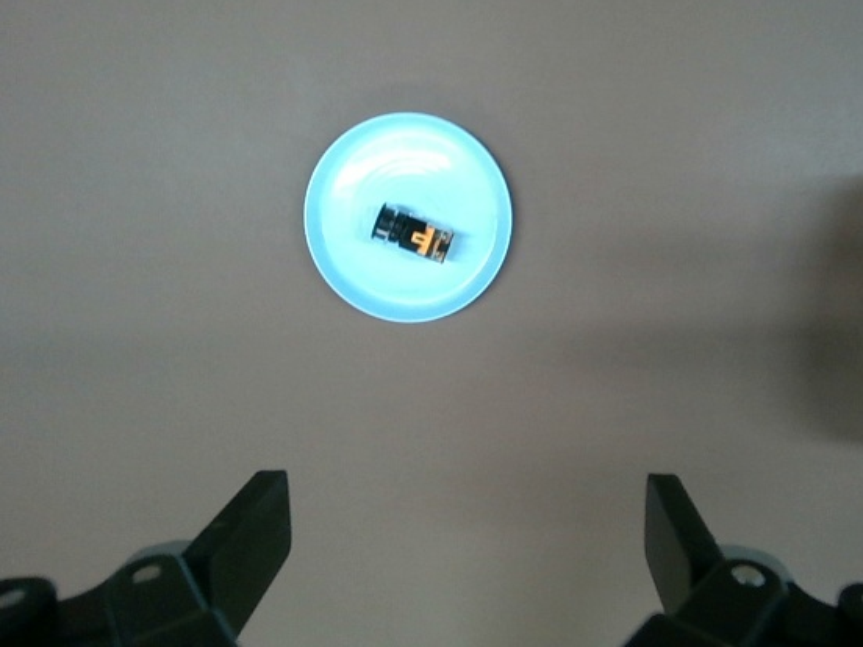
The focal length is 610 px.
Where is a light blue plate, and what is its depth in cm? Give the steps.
Location: (418, 163)
Opposite edges: (408, 113), (408, 321)
Size in pixels = 321 - 113 = 208 px
Physical size ≈ 18.6 cm
Distance = focal length · physical size / size in pixels = 610 · 18.6 / 208 = 54.5 cm
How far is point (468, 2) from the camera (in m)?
0.530
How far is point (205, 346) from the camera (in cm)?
57.6
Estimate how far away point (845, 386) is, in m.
0.571
